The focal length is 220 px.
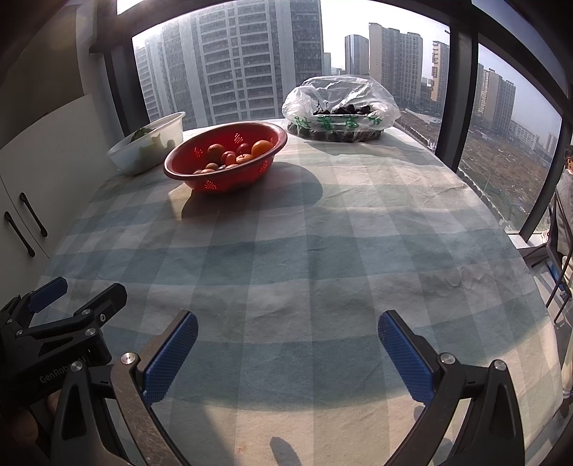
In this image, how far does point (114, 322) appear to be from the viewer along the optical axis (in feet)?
0.56

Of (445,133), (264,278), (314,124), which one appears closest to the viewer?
(264,278)

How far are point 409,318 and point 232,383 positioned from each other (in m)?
0.15

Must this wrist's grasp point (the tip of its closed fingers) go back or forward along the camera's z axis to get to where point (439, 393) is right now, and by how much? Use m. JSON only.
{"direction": "back", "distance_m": 0.083}

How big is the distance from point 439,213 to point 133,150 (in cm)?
57.0

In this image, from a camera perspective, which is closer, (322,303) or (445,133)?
(322,303)

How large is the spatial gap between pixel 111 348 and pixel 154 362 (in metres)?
0.16

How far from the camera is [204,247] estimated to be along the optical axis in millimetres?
233

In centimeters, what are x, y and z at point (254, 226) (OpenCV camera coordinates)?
(-3.7, -2.6, 24.7)

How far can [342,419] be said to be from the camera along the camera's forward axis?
4.49 inches

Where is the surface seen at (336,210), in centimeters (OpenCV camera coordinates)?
(5.9, -4.6, 25.8)

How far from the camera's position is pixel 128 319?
17.3cm

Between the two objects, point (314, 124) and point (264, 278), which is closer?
point (264, 278)

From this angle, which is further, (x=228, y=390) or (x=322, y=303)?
(x=322, y=303)

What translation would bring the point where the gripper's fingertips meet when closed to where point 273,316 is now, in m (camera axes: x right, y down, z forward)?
(-0.013, 0.018, 0.043)

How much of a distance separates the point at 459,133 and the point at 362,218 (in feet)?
2.24

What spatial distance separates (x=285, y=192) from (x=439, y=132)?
0.72 meters

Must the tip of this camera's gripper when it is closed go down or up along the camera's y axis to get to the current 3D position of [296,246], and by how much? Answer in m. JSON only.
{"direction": "up", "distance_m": 0.039}

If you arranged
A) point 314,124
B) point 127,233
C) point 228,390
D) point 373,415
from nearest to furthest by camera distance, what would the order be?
point 373,415 < point 228,390 < point 127,233 < point 314,124

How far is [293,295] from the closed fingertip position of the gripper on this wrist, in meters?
0.05

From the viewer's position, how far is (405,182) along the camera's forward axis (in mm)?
298

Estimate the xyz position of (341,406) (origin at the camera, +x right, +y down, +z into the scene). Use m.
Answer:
(0.038, 0.109, 0.121)

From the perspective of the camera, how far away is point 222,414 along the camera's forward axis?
0.394 feet

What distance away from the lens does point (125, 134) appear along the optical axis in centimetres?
50.9

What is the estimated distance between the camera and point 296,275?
0.643ft

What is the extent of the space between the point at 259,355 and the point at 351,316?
78mm

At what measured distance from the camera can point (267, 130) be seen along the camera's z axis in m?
0.34
